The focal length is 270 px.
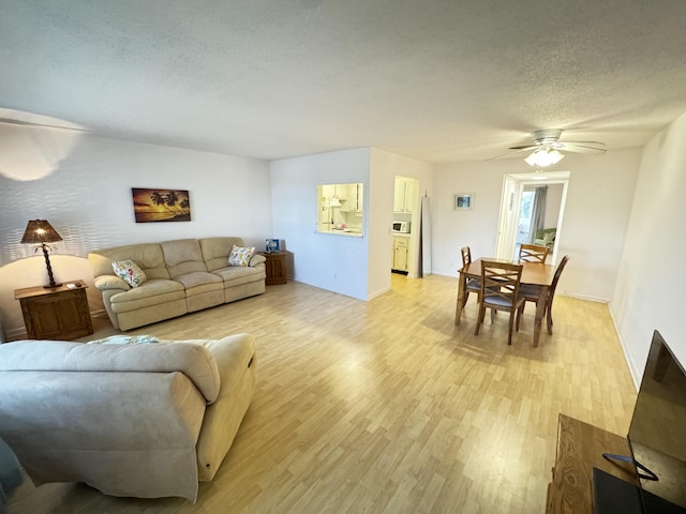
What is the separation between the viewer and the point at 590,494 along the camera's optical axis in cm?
100

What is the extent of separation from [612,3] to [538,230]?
9106 mm

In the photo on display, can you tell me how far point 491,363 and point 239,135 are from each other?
12.6 feet

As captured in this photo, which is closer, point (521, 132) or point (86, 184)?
point (521, 132)

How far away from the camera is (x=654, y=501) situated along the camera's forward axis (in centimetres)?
86

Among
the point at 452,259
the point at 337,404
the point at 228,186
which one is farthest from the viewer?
the point at 452,259

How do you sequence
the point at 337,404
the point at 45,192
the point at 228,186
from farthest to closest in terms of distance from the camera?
1. the point at 228,186
2. the point at 45,192
3. the point at 337,404

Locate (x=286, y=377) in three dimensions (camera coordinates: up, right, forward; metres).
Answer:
(-1.10, -0.51, 2.44)

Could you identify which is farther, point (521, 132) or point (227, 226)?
point (227, 226)

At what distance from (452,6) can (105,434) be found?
95.1 inches

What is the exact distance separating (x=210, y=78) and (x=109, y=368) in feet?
5.92

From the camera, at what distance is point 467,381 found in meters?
2.40

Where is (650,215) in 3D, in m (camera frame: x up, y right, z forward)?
(0.44, 3.30, 2.87)

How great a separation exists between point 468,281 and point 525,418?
1887mm

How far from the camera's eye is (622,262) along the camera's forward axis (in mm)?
3852

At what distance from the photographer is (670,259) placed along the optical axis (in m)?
2.16

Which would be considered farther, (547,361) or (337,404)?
(547,361)

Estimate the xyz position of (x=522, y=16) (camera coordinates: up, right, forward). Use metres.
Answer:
(1.03, 0.77, 1.15)

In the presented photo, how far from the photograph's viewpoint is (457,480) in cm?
154

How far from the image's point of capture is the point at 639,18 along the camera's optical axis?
1142 mm

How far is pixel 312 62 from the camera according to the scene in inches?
61.4

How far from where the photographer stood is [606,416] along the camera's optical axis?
202 cm

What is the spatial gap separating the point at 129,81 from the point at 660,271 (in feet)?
14.6
